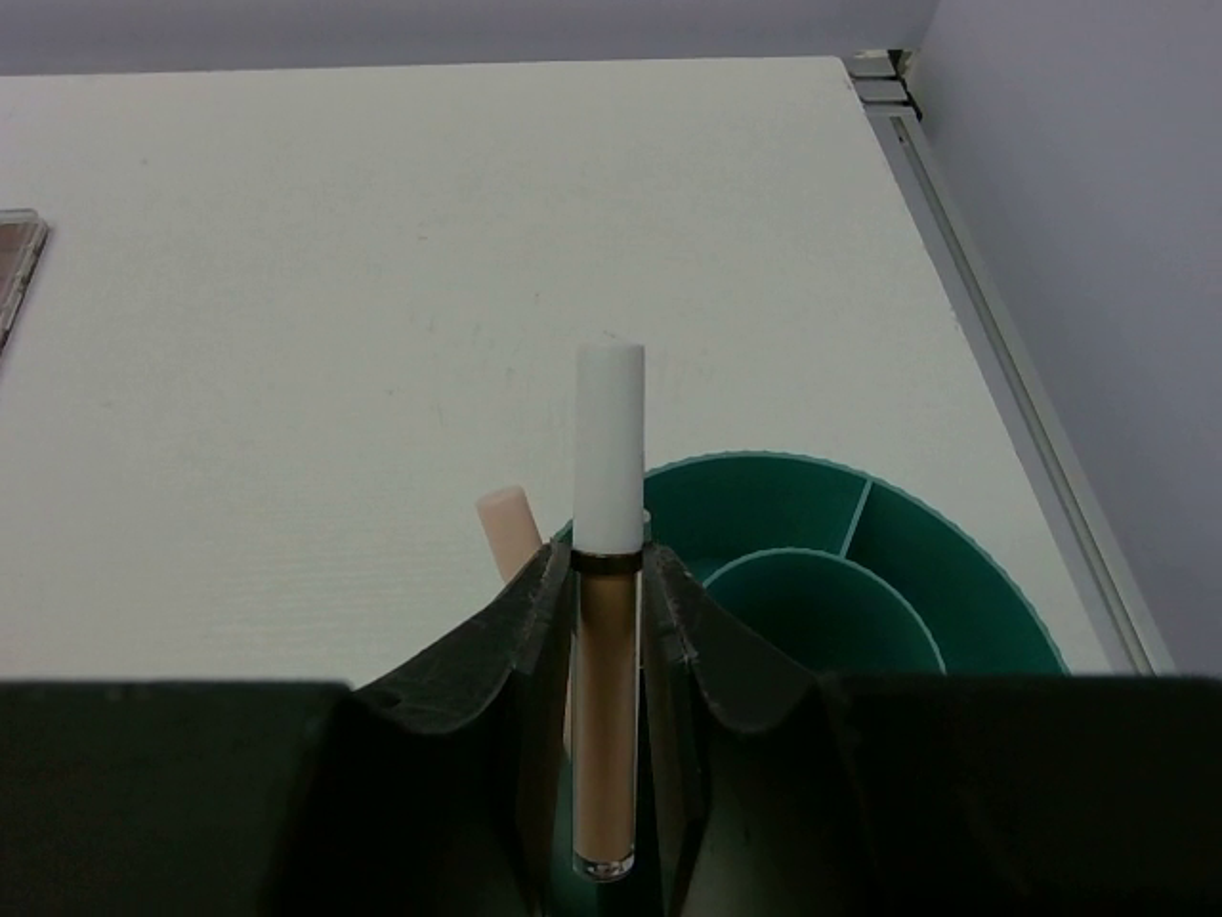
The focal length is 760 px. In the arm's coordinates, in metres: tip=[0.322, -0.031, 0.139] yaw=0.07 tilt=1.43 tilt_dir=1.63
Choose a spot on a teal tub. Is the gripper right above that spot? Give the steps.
Teal tub: pixel (900, 554)
Where the gripper would land: (604, 560)
Gap right in the picture ≈ 0.091 m
Gap up in the picture ≈ 0.034 m
Picture right, in the arm's axes = (cos(yaw), sin(yaw)) = (cos(0.07), sin(0.07)) = (0.998, 0.070)
Picture up, in the arm's axes = (-sin(yaw), cos(yaw)) = (-0.070, 0.998)
Move = gap right * picture right + gap up * picture up = 0.091 * (0.998, 0.070) + 0.034 * (-0.070, 0.998) = (0.088, 0.040) m
New position = tip + move = (0.322, -0.031) + (0.088, 0.040) = (0.410, 0.009) m
Length of the move = sqrt(0.088^2 + 0.040^2) = 0.097 m
Lined up (within 0.02 m)? 0.097 >= 0.02, so no
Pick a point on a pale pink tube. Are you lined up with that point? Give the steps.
Pale pink tube: pixel (506, 532)
Where the gripper would land: (604, 560)
Gap right in the picture ≈ -0.024 m
Gap up in the picture ≈ 0.021 m
Picture right, in the arm's axes = (cos(yaw), sin(yaw)) = (cos(0.07), sin(0.07)) = (0.998, 0.070)
Picture up, in the arm's axes = (-sin(yaw), cos(yaw)) = (-0.070, 0.998)
Move = gap right * picture right + gap up * picture up = -0.024 * (0.998, 0.070) + 0.021 * (-0.070, 0.998) = (-0.025, 0.019) m
New position = tip + move = (0.322, -0.031) + (-0.025, 0.019) = (0.297, -0.012) m
Length of the move = sqrt((-0.025)^2 + 0.019^2) = 0.031 m
Lined up (within 0.02 m)? 0.031 >= 0.02, so no
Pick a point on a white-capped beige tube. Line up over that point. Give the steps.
White-capped beige tube: pixel (610, 631)
Where the gripper would land: (604, 560)
Gap right in the picture ≈ 0.001 m
Gap up in the picture ≈ -0.015 m
Picture right, in the arm's axes = (cos(yaw), sin(yaw)) = (cos(0.07), sin(0.07)) = (0.998, 0.070)
Picture up, in the arm's axes = (-sin(yaw), cos(yaw)) = (-0.070, 0.998)
Move = gap right * picture right + gap up * picture up = 0.001 * (0.998, 0.070) + (-0.015) * (-0.070, 0.998) = (0.002, -0.015) m
New position = tip + move = (0.322, -0.031) + (0.002, -0.015) = (0.324, -0.046) m
Length of the move = sqrt(0.002^2 + (-0.015)^2) = 0.015 m
Lined up before moving (within 0.02 m)? 0.015 < 0.02, so yes
